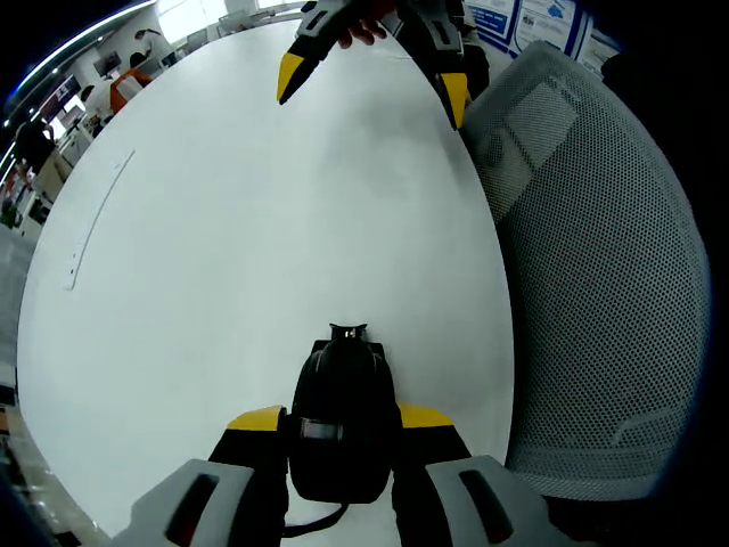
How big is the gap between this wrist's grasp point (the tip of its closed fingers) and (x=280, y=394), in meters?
0.074

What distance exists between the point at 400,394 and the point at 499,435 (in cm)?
10.0

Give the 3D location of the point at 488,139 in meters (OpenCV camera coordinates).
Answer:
(0.175, -0.190, 0.228)

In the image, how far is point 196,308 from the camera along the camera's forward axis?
182mm

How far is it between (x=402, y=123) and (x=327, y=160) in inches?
4.76

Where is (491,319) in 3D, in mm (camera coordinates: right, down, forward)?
(117, 25, 176)

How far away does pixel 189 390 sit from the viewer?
0.525ft

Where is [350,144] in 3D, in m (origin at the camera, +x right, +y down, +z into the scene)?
(0.000, -0.163, 0.238)

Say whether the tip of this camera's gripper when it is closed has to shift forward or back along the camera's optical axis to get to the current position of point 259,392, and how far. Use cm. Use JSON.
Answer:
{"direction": "forward", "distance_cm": 4.6}

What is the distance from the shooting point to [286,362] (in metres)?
0.169

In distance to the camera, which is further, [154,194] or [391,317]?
[154,194]

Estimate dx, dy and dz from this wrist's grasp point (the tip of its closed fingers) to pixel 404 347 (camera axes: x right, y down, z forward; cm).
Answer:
(3.6, -1.6, 5.6)

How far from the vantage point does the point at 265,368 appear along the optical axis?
16.7 centimetres

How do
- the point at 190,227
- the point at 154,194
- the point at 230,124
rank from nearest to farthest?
the point at 190,227 < the point at 154,194 < the point at 230,124

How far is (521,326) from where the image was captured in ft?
0.618

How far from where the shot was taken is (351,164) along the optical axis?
227mm

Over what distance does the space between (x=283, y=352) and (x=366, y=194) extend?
6.15 inches

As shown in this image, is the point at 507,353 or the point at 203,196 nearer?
the point at 507,353

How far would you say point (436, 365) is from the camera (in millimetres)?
167

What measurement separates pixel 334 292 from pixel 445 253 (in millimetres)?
100

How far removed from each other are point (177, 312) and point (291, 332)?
0.115m

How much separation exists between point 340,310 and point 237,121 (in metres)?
0.323

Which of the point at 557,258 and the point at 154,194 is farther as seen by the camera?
the point at 154,194

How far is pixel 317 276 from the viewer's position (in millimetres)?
189

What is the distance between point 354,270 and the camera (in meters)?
0.190

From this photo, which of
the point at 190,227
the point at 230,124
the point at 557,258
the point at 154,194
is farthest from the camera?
the point at 230,124

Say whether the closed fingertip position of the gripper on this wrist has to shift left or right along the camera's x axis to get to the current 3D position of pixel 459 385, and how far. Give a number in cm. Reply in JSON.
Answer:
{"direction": "right", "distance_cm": 8.0}
